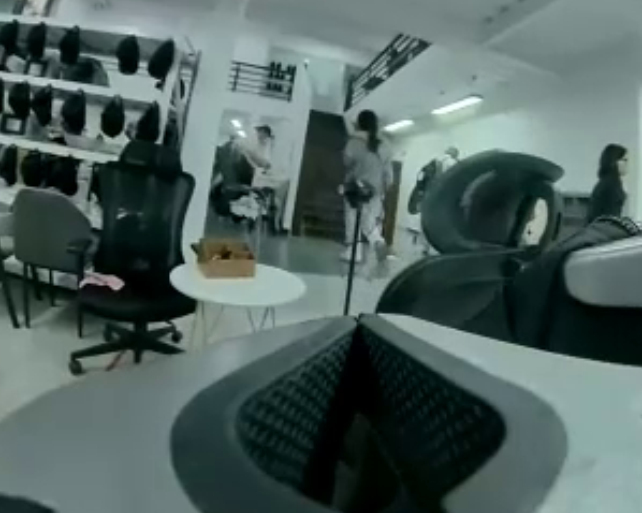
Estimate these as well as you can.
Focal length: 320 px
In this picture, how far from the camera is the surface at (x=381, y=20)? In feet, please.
7.7 feet

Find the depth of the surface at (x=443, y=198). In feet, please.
1.4 feet

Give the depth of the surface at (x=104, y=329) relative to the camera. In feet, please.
6.1 feet

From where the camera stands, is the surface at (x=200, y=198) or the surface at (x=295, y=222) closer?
the surface at (x=200, y=198)

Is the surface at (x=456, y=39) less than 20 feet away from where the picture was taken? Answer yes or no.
yes

